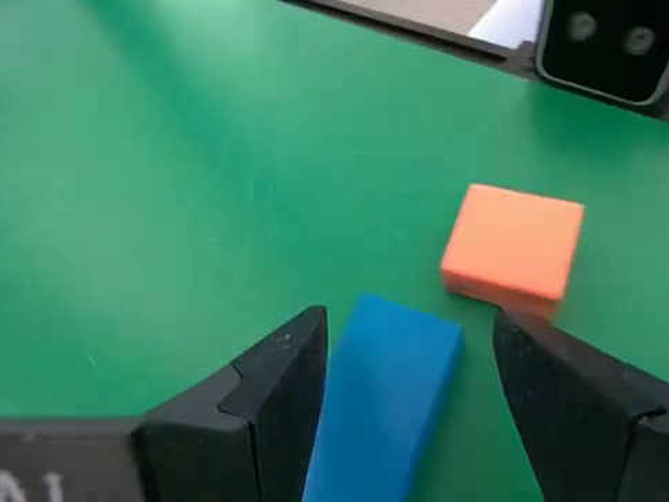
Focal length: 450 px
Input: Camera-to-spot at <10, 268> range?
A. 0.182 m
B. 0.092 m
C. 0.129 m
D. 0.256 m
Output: A. 0.182 m
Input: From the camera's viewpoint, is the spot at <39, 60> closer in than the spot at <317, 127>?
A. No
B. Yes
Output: A. No
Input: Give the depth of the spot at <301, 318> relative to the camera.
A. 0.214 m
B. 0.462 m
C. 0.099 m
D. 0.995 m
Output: C. 0.099 m
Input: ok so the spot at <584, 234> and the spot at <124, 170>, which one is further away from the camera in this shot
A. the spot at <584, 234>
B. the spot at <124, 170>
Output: B. the spot at <124, 170>
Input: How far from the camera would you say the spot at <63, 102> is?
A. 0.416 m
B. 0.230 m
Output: B. 0.230 m
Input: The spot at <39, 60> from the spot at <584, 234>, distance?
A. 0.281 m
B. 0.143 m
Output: A. 0.281 m
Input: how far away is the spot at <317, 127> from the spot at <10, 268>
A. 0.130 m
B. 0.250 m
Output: A. 0.130 m
